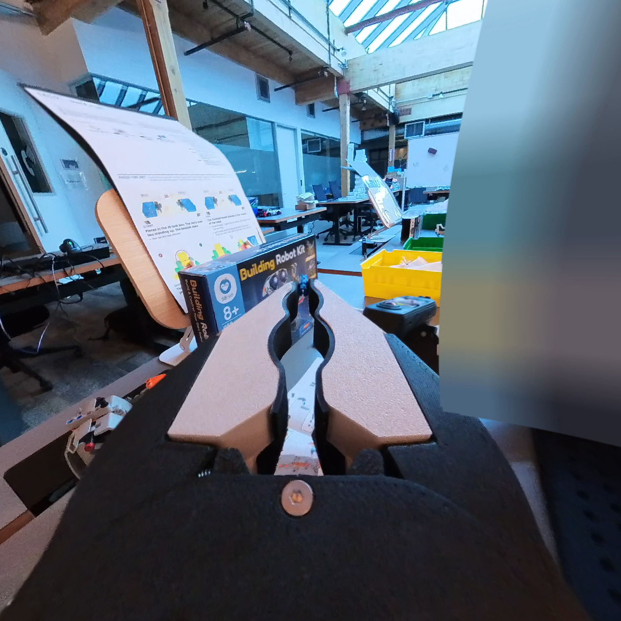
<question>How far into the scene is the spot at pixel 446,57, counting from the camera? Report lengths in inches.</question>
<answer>195.1 inches.</answer>
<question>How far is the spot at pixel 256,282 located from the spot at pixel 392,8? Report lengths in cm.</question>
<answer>719.1 centimeters.</answer>
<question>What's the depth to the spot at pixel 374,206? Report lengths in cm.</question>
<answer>144.4 centimeters.</answer>
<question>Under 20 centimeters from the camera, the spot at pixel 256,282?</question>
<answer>No.</answer>
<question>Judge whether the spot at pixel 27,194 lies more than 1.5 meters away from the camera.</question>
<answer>Yes.</answer>
